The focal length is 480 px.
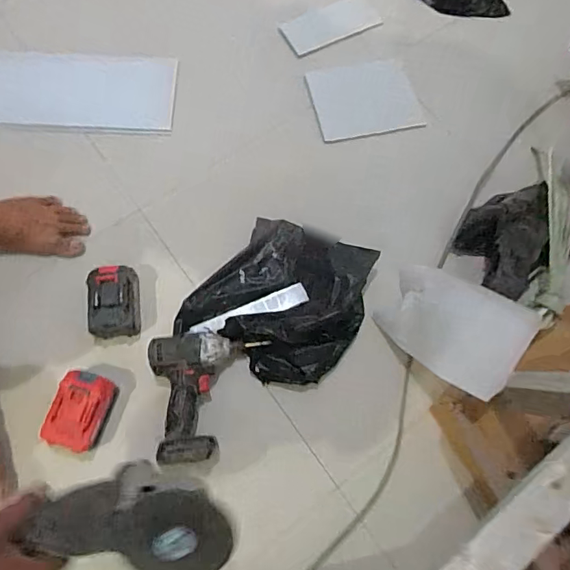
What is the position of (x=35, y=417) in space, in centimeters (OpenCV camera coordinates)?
(-40.1, 21.2, 77.3)

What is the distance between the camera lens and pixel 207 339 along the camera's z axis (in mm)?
771

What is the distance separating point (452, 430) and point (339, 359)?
0.221 m

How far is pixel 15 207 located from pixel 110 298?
252 millimetres

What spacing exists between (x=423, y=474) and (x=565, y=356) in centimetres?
30.8

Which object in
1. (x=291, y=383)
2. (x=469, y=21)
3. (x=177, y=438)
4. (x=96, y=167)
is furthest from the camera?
(x=469, y=21)

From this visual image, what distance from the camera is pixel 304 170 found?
3.185ft

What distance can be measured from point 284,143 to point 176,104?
0.772ft

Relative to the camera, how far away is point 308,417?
0.794 m

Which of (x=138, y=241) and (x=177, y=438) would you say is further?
(x=138, y=241)

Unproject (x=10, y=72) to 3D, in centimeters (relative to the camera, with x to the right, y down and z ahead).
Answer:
(-58.0, -44.8, 101.5)

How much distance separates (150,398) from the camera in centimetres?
79.9

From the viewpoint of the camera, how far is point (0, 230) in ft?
2.767

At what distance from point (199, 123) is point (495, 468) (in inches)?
32.55

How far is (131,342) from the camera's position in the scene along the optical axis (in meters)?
0.829

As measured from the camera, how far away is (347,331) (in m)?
0.812

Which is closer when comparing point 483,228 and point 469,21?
point 483,228

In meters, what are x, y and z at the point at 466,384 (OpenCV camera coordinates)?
(0.267, 0.145, 0.708)

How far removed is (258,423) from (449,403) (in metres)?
0.308

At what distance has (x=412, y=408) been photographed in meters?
0.788

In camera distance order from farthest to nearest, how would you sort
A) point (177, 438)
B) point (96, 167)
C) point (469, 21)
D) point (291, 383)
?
1. point (469, 21)
2. point (96, 167)
3. point (291, 383)
4. point (177, 438)

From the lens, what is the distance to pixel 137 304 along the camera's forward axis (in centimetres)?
84.1

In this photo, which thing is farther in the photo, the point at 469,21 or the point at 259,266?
the point at 469,21
